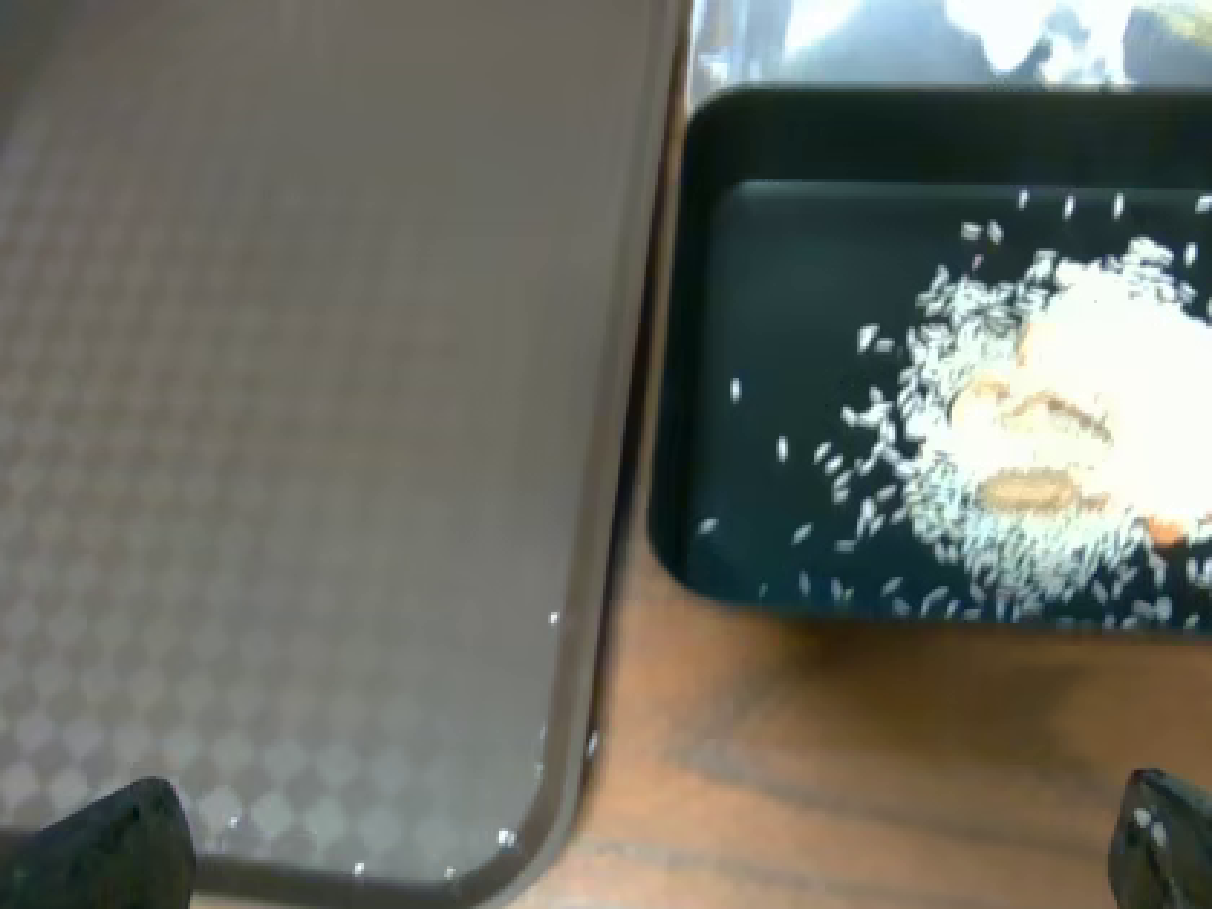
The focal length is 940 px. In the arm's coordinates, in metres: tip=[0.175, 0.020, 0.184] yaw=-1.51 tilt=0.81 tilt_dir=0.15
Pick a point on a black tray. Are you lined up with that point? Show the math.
Black tray: pixel (835, 177)
Going straight down, the gripper lands at: (694, 877)
Gap right in the image ≈ 0.058 m
Gap up in the image ≈ 0.246 m
Image right, in the arm's axes = (cos(yaw), sin(yaw)) = (cos(-1.51), sin(-1.51)) = (0.061, -0.998)
Image up, in the arm's axes = (-sin(yaw), cos(yaw)) = (0.998, 0.061)
Move = gap right × image right + gap up × image up = 0.058 × (0.061, -0.998) + 0.246 × (0.998, 0.061) = (0.249, -0.043) m
New position = tip + move = (0.175, 0.020) + (0.249, -0.043) = (0.424, -0.023) m
Length of the move = √(0.249² + (-0.043)²) = 0.253 m
Lined up (within 0.02 m)? 0.253 ≥ 0.02, so no
